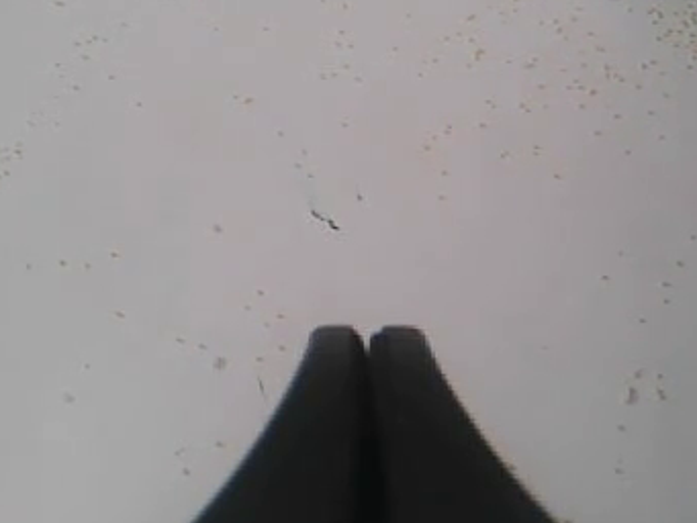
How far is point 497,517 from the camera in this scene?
0.263 ft

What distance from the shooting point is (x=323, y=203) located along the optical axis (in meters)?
0.404

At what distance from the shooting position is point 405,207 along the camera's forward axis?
402mm

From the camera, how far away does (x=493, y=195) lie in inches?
15.84

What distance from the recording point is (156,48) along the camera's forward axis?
43.5 cm

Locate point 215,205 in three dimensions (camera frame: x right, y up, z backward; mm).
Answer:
(-54, 23, -405)

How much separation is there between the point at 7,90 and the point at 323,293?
16.7 cm

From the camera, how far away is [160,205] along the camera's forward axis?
15.98 inches

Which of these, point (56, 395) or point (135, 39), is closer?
point (56, 395)

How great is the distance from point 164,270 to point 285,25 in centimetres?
12.4

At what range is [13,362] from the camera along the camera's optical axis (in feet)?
1.259

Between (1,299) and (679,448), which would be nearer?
(679,448)

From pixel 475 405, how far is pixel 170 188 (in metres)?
0.147

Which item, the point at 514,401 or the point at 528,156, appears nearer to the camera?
the point at 514,401

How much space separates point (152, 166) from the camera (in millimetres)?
413

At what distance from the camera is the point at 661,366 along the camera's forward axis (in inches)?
14.74

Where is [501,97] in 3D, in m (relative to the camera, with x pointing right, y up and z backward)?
(0.065, 0.069, -0.420)

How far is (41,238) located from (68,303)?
31 millimetres

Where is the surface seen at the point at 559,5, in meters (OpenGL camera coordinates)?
(0.093, 0.113, -0.436)

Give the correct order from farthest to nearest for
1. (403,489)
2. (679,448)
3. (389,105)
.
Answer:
(389,105) > (679,448) > (403,489)

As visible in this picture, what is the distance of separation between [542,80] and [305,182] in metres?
0.111

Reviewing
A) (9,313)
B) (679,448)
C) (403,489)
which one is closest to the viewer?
(403,489)

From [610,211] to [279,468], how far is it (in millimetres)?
332
